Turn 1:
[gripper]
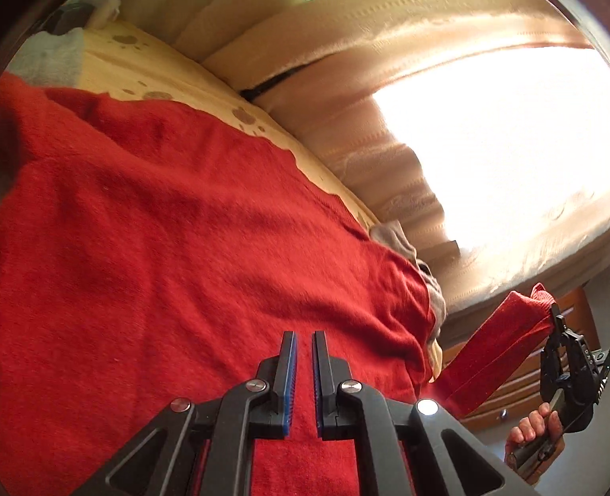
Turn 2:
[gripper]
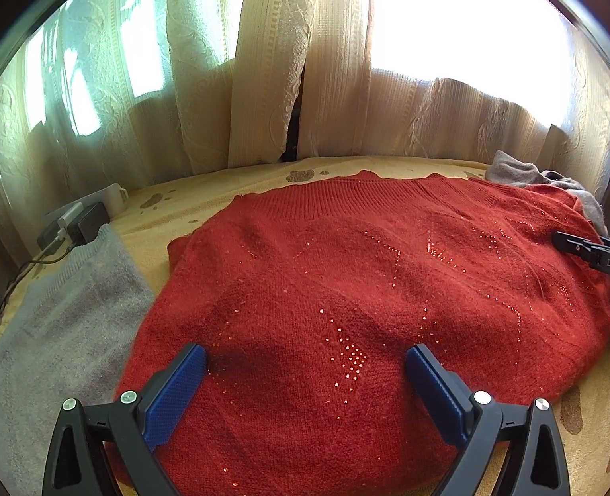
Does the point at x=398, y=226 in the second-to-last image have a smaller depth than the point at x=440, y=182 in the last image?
No.
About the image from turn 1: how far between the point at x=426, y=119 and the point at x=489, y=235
471 millimeters.
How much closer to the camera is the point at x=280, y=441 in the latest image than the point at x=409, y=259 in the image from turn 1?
363 millimeters.
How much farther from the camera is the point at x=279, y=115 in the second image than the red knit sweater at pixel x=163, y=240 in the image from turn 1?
172 millimeters.
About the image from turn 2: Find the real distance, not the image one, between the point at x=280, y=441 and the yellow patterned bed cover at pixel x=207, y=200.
279 millimeters.
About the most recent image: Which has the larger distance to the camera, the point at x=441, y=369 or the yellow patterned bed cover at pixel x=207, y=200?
The yellow patterned bed cover at pixel x=207, y=200.
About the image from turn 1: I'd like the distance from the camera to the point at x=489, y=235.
601 millimeters.
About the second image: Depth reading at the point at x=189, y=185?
341 millimeters.
